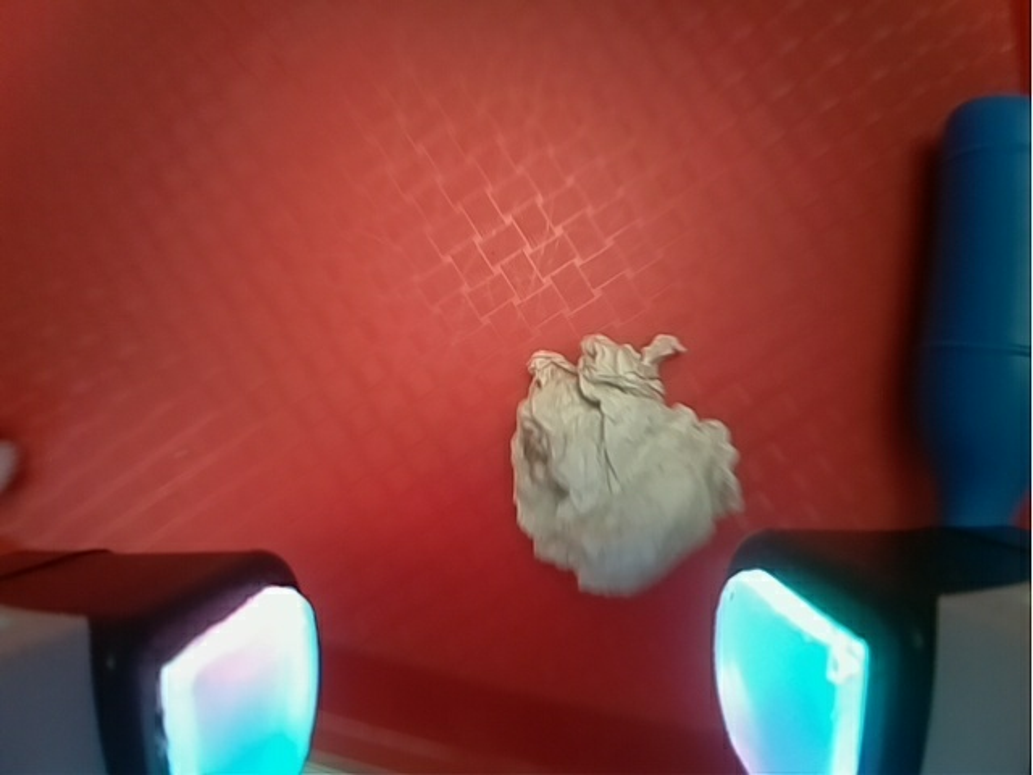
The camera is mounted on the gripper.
### distance from camera to the white paper? Answer in a sentence.
The distance from the camera to the white paper comes out to 102 millimetres.

### Hey, how wide's the white paper? Answer in a sentence.
The real width of the white paper is roughly 46 millimetres.

### depth of the blue bottle
Answer in a sentence.
The picture puts the blue bottle at a depth of 99 millimetres.

### how far the white paper at (623,465) from the blue bottle at (975,307)
Answer in a sentence.
The 3D distance between the white paper and the blue bottle comes to 80 millimetres.

